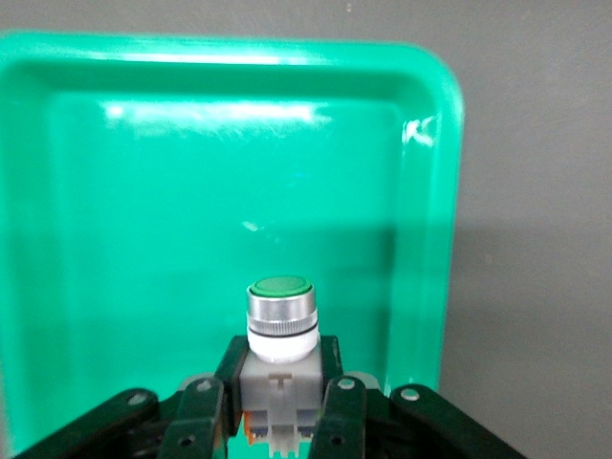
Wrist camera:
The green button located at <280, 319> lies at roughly 0.14 m from the camera.
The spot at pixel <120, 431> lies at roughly 0.10 m from the camera.
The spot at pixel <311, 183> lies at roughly 0.23 m from the camera.
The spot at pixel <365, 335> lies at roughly 0.25 m from the camera.
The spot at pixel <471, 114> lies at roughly 0.22 m from the camera.
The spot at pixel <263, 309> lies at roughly 0.14 m from the camera.
